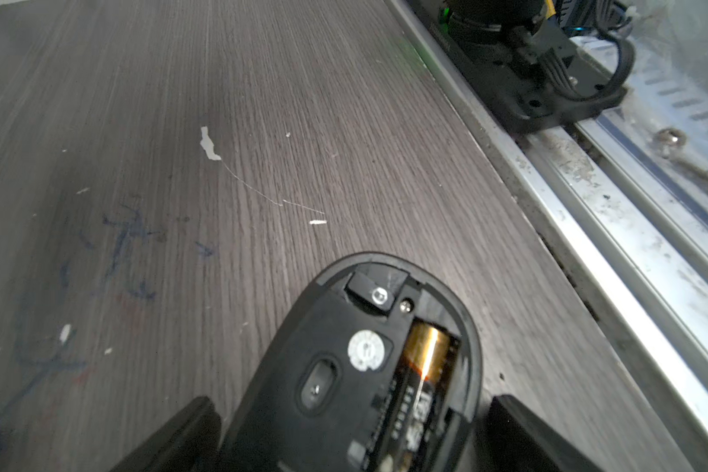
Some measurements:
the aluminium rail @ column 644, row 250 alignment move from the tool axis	right by 0.126 m, up by 0.031 m
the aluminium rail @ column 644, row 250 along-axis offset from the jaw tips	0.048 m
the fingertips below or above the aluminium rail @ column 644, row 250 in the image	below
